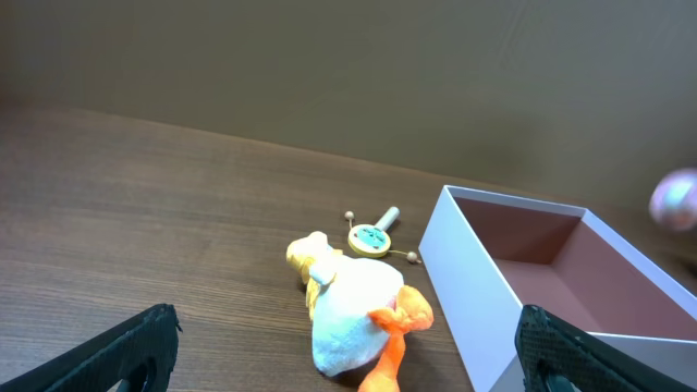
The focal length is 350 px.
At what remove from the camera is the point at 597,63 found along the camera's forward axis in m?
0.556

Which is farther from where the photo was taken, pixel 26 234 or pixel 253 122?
pixel 253 122

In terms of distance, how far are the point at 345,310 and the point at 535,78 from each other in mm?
519

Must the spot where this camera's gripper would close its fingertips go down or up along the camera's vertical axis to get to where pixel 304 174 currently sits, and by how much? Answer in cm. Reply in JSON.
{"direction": "up", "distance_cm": 6.6}

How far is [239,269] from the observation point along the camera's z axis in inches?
13.29

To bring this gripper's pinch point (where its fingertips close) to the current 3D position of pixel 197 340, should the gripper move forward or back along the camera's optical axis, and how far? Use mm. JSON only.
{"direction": "forward", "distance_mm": 170}

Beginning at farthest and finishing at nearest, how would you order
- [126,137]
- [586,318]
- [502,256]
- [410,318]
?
[126,137] → [502,256] → [586,318] → [410,318]

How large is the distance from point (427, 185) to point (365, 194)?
0.132 m

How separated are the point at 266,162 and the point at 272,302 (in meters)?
0.273

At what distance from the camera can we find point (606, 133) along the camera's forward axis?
24.46 inches

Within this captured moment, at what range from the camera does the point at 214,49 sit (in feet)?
1.718

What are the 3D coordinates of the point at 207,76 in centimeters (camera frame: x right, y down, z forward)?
(-22.0, -18.5, 54.4)

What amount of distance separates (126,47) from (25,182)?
250 mm

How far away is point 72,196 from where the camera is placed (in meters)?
0.372

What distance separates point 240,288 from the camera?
31.8 centimetres

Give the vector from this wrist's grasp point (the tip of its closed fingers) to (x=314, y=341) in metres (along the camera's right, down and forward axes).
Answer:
(-0.026, 0.075, 0.168)

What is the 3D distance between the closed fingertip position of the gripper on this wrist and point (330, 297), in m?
0.163

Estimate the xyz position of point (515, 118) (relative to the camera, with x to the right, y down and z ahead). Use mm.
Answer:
(283, -134, 600)

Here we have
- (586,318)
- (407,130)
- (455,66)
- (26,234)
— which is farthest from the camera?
(407,130)

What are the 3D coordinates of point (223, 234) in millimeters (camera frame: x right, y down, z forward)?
(-134, 41, 375)

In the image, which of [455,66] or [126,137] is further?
[455,66]

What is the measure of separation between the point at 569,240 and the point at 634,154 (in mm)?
358

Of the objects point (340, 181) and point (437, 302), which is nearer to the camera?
point (437, 302)

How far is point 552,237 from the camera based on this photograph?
0.434 m

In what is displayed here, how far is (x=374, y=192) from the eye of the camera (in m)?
0.534

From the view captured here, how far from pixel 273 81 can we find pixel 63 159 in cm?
29.5

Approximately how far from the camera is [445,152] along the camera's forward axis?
630 mm
